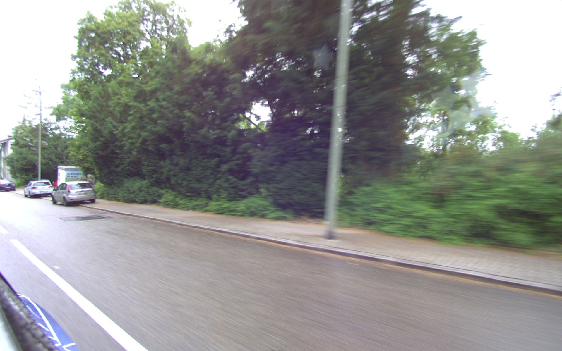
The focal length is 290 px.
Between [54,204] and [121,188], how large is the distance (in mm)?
4314

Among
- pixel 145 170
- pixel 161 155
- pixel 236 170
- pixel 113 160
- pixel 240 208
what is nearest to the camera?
pixel 240 208

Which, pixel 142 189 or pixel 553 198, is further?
pixel 142 189

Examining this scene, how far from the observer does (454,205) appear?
6741mm

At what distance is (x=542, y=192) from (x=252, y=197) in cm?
824

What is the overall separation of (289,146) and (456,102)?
953 centimetres

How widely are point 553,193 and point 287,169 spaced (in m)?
6.48

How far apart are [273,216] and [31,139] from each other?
6215 cm

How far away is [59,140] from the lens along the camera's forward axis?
48250 mm

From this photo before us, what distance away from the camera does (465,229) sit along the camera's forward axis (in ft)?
21.3

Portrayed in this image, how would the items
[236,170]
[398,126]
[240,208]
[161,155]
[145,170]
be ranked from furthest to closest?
[145,170]
[161,155]
[236,170]
[240,208]
[398,126]

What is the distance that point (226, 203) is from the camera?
476 inches

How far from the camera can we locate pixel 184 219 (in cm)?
1098

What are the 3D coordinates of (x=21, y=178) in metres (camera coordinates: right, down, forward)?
(-40.69, 0.58, 46.54)

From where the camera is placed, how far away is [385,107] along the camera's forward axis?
8.49 meters

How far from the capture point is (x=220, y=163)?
1198 centimetres

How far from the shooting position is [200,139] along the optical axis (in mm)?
12133

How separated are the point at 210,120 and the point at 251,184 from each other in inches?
124

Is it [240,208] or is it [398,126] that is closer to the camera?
[398,126]

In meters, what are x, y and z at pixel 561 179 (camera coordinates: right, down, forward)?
(5.64, 0.09, 5.79)

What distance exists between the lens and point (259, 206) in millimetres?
10779

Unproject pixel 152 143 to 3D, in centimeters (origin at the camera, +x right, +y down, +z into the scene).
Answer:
(-606, -145, 1426)
